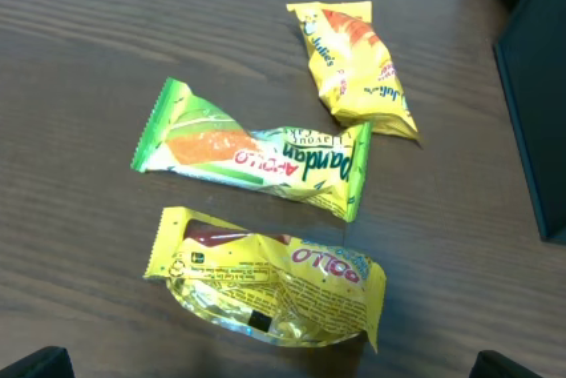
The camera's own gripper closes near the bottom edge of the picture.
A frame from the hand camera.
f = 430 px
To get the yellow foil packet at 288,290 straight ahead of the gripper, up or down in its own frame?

Down

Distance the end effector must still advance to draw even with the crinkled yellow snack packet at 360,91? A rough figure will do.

0.19 metres

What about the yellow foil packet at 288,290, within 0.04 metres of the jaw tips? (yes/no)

No

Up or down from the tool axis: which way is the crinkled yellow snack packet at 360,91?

Up

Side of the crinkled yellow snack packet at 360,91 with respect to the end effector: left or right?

Right

